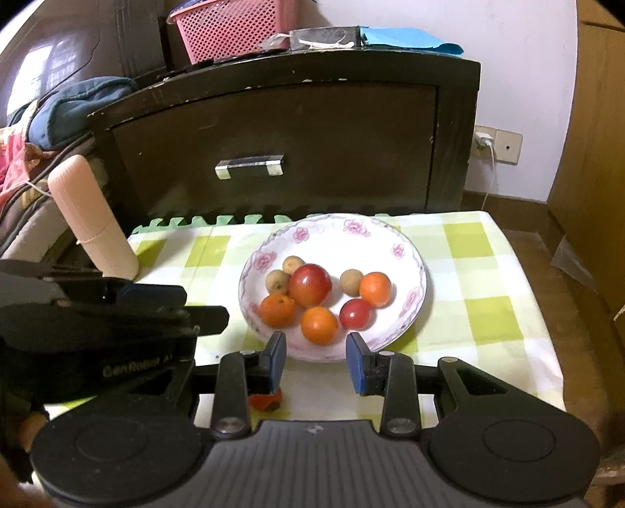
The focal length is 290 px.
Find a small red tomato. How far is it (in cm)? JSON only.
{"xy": [356, 314], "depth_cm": 25.6}
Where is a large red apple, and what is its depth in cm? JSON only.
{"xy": [310, 284], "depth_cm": 26.6}
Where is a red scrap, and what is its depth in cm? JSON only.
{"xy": [265, 401], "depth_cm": 21.9}
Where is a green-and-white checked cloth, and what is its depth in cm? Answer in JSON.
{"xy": [484, 281], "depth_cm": 28.4}
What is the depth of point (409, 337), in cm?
26.1
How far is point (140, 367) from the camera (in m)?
0.087
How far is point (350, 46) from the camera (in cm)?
30.7
